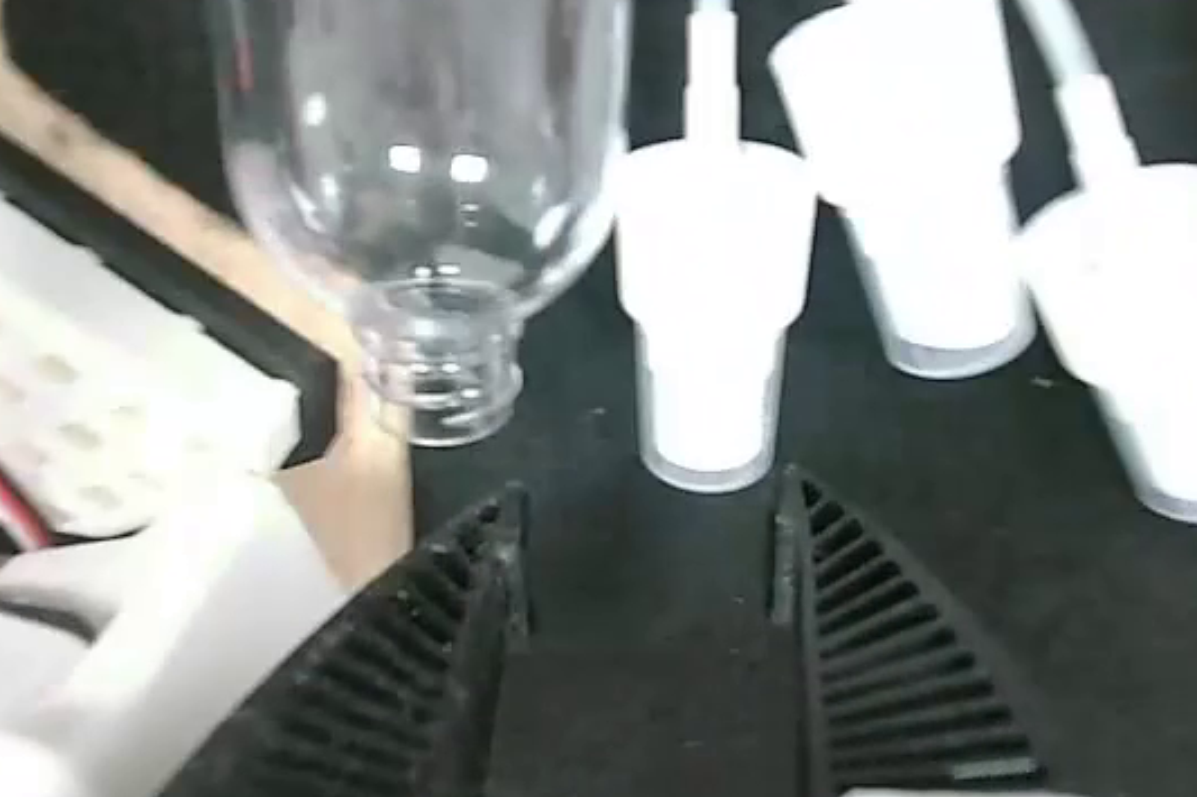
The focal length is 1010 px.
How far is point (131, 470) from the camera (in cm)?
14.7
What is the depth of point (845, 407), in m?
0.145
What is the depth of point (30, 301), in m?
0.137
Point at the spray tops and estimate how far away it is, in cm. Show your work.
Location: (710, 308)
Endpoints: (622, 164), (814, 188)
Span in the image = sqrt((814 - 622)^2 + (188 - 164)^2) = 193 px
Actual span: about 2.4 cm
Distance = focal length * actual span / span in the image = 1010 * 2.4 / 193 = 12.6 cm
